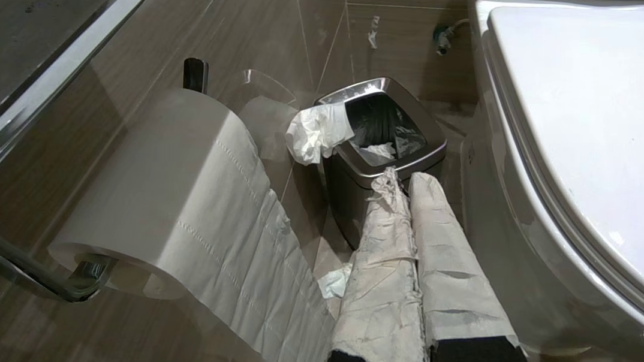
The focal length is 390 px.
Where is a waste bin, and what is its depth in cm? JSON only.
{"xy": [399, 140], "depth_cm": 76.1}
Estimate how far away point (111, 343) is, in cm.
27.6
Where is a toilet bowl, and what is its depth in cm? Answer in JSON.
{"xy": [607, 156], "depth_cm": 40.5}
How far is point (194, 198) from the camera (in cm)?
19.6
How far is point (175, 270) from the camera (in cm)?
18.0
